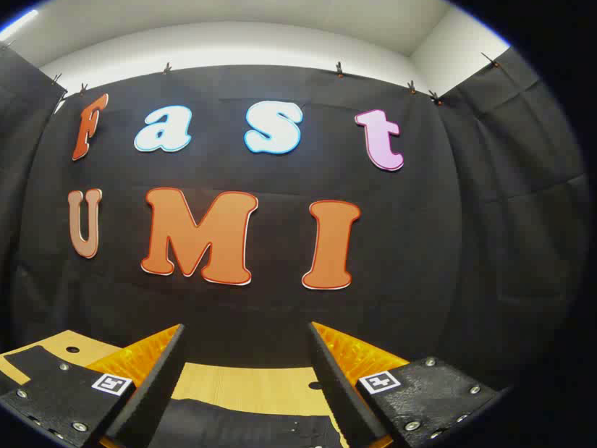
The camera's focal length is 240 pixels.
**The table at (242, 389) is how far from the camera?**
53.1 centimetres.

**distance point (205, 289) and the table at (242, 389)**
39.0 centimetres.

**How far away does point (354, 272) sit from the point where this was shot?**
71.2 centimetres.

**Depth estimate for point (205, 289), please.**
62.8 centimetres.

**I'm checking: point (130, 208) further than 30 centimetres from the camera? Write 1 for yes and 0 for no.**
1

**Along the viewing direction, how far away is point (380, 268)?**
73.1 centimetres.

